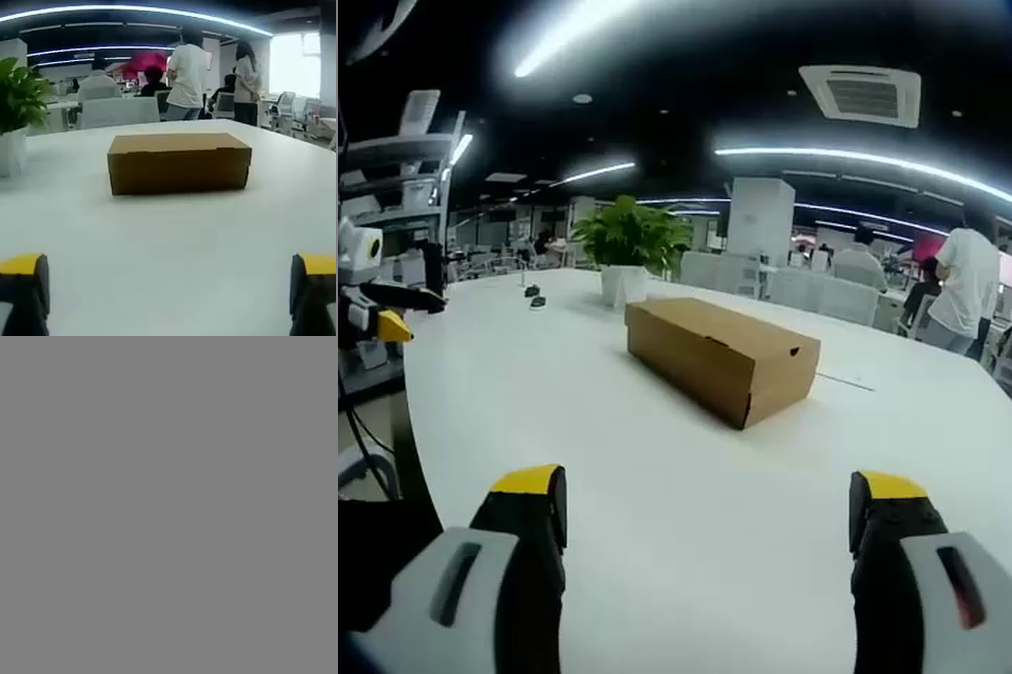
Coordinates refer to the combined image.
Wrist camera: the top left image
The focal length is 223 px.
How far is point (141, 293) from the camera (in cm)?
22.8
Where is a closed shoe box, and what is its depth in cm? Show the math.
Pixel: (179, 163)
Edge pixels: (108, 166), (251, 161)
Size in pixels = sqrt((251 - 108)**2 + (166 - 161)**2) = 143 px
True size ~ 30.3 cm
Distance from the camera = focal length * true size / size in pixels = 223 * 30.3 / 143 = 47.3 cm
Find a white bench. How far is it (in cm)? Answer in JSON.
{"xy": [160, 254], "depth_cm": 29.5}
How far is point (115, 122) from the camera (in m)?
1.251
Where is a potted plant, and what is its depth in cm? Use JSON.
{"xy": [0, 112], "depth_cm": 45.2}
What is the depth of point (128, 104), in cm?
127.7
